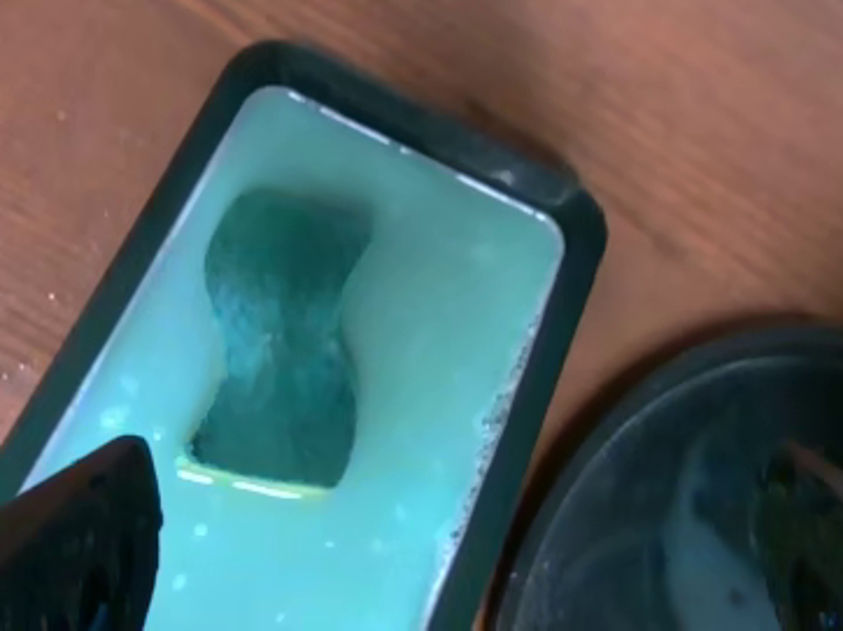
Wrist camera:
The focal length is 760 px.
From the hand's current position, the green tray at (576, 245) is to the right.
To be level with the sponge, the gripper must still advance nineteen centimetres.
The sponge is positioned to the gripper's left.
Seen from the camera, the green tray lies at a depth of thirty-eight centimetres.
